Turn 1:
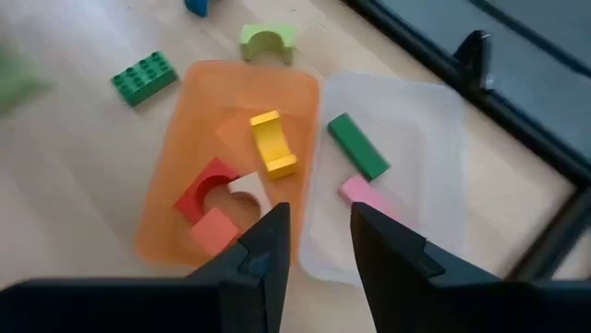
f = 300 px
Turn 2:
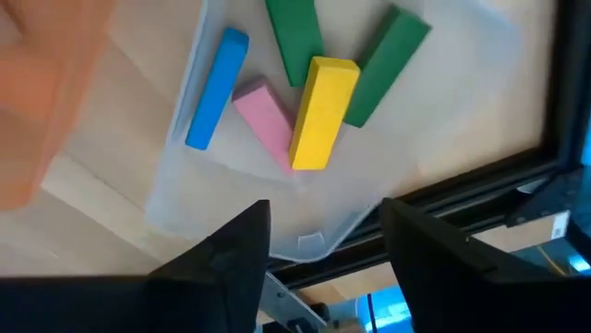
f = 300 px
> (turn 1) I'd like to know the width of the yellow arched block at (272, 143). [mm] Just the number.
31
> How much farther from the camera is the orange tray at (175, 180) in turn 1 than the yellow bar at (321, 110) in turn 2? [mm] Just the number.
110
